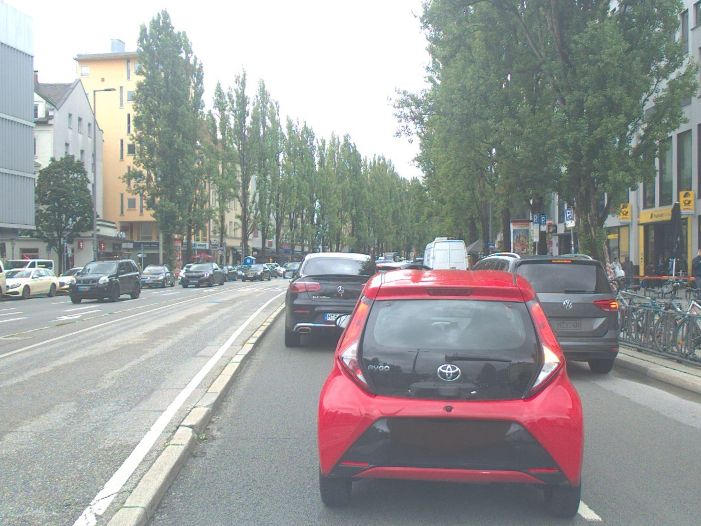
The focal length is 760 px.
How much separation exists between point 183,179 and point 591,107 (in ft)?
176

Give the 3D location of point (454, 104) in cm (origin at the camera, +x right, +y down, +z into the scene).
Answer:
(437, -638, 3198)

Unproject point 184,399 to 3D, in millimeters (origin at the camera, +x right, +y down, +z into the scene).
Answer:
(-1688, 1320, 7727)

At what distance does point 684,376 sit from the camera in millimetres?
9732

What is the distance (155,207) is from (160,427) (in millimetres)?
71732

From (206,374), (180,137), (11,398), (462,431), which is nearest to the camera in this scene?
(462,431)

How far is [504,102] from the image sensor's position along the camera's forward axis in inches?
1174

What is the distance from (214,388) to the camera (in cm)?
837

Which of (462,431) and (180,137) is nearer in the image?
(462,431)

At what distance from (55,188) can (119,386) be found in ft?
210

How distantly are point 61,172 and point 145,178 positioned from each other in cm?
832

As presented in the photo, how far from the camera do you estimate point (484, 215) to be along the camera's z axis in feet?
176

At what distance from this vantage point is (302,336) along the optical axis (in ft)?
42.6

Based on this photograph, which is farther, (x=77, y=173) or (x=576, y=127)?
(x=77, y=173)

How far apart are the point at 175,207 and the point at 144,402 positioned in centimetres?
6671

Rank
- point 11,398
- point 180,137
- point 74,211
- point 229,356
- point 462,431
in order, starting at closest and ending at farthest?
point 462,431
point 11,398
point 229,356
point 74,211
point 180,137

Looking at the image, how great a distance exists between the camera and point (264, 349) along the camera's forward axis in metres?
12.8

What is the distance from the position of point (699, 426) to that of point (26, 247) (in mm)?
75791

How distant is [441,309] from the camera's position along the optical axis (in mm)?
5323

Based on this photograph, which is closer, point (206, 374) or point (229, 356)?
point (206, 374)

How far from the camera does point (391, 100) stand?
31977mm

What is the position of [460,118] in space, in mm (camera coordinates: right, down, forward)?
(4354, -5451, 30053)

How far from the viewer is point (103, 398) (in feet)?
25.9
